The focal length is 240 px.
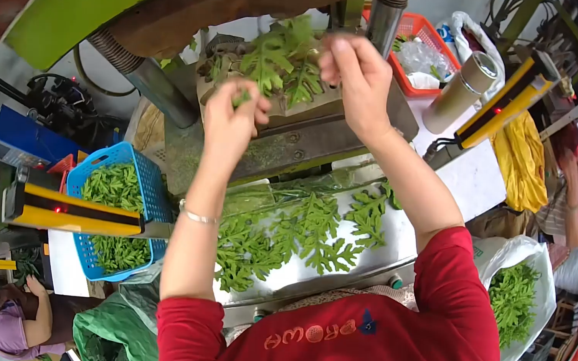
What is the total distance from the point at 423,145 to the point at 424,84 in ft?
0.460

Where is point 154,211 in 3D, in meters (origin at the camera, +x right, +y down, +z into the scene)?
(-0.347, 0.079, 0.539)

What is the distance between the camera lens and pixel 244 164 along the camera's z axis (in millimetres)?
385

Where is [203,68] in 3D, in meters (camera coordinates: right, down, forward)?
(-0.148, -0.202, 0.368)

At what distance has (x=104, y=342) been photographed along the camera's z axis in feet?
1.595

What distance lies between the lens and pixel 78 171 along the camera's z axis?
495 millimetres

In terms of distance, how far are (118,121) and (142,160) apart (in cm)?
89.4

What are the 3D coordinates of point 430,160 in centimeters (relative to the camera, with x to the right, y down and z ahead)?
(27.0, -3.9, 38.8)

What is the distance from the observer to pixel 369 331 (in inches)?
8.83

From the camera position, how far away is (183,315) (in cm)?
23.9

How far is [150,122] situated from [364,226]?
81.8 cm

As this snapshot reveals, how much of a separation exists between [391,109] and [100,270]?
859 mm

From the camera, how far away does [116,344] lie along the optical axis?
1.709 ft

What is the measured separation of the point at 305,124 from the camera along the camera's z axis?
0.377 meters

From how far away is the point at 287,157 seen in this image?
1.275 ft

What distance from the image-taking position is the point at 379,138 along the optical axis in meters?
0.251

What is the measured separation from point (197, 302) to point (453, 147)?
1.514ft
